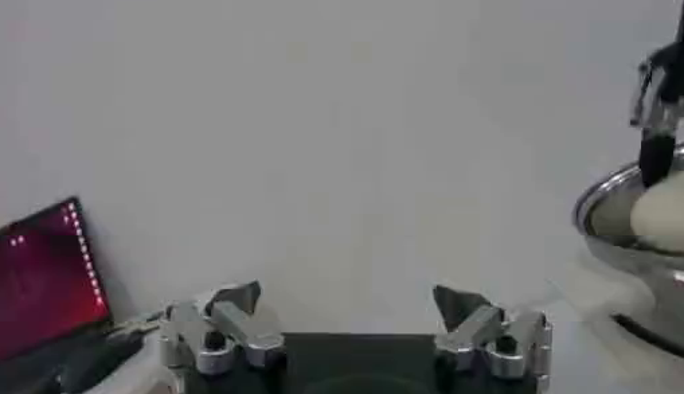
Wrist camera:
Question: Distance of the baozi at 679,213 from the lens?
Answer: approximately 12.5 inches

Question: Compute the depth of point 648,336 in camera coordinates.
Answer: approximately 12.6 inches

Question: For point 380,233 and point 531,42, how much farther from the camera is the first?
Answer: approximately 4.1 inches

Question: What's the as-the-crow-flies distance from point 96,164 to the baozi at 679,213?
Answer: approximately 34.5 inches

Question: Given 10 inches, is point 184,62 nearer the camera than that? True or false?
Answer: false

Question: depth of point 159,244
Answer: approximately 32.7 inches

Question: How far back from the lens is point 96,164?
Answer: approximately 32.6 inches

